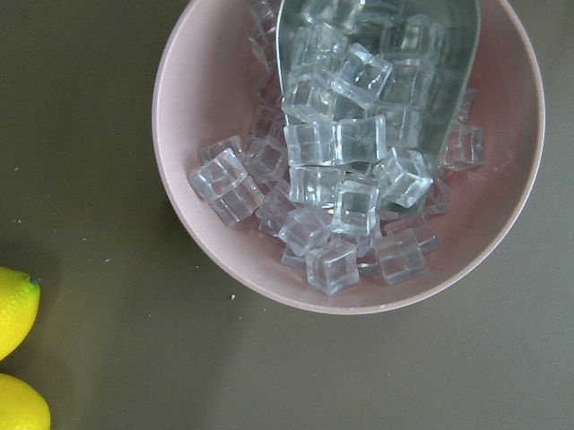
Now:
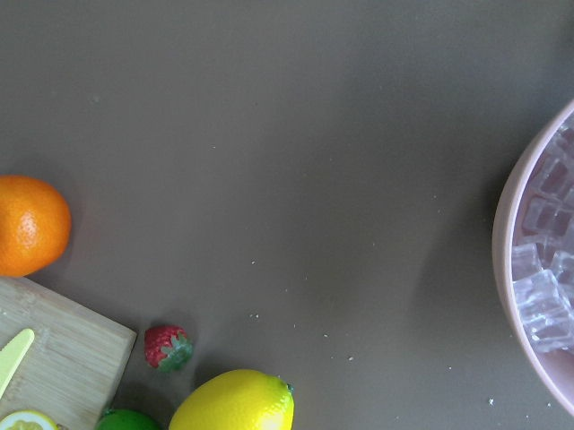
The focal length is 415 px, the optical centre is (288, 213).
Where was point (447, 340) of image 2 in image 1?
[194, 241]
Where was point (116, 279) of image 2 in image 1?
out of view
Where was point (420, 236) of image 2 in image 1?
hidden
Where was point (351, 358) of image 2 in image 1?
[107, 260]
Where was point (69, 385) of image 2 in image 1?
out of view
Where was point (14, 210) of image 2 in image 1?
out of view
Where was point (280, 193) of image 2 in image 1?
[42, 102]
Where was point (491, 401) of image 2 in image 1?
[233, 297]
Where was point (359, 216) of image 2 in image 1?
[116, 124]
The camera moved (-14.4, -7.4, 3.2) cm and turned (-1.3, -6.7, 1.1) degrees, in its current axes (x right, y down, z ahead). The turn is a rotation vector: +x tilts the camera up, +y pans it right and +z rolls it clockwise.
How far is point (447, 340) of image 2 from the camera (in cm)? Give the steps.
Same point in image 1: (194, 241)
Lens distortion: small
With the camera's turn undone = (194, 241) rotated by (1.3, 6.7, -1.1) degrees = (244, 232)
Disparity in x = 244 − 447 = -203 px
Pixels from centre = 244 − 288 = -44 px
Depth = (focal length × move right − pixels from centre × move ahead) / disparity = (415 × (-14.4) − (-44) × 3.2) / (-203) = (-5976 − (-140.8)) / (-203) = -5835.2 / (-203) = 28.7 cm
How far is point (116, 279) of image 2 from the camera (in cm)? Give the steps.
Same point in image 1: out of view, so can't triangulate
Depth ≈ 32.1 cm
